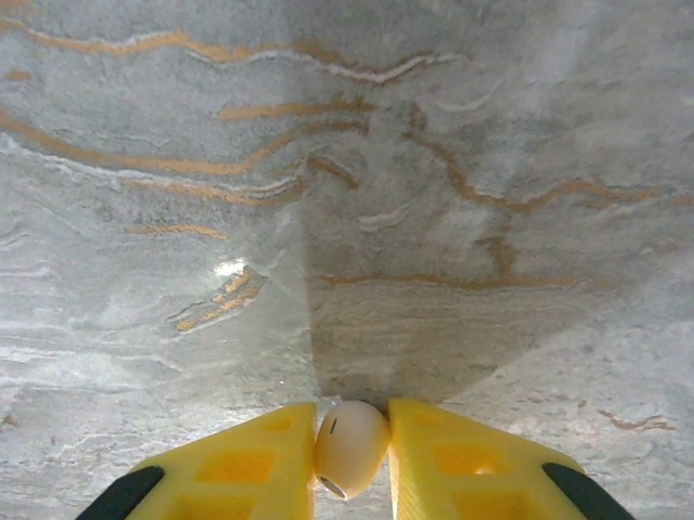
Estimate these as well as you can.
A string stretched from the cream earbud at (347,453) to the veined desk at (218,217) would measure 5 centimeters.
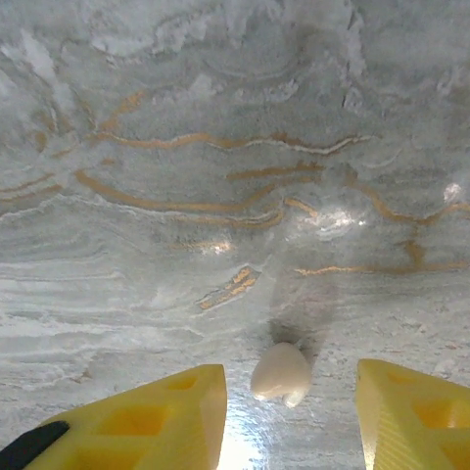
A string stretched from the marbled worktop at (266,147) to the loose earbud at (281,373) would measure 7 centimeters.
